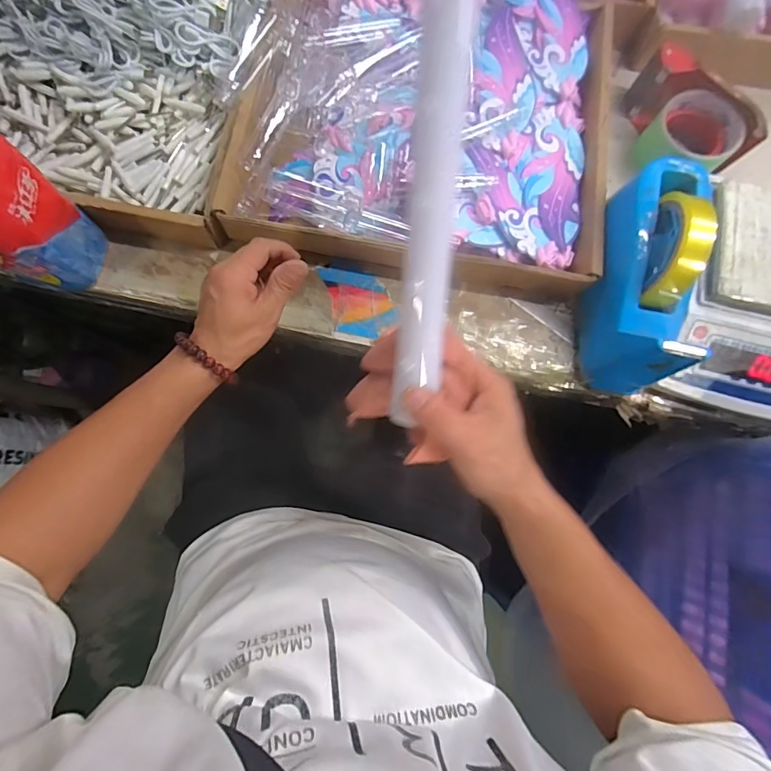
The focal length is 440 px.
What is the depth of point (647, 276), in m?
0.362
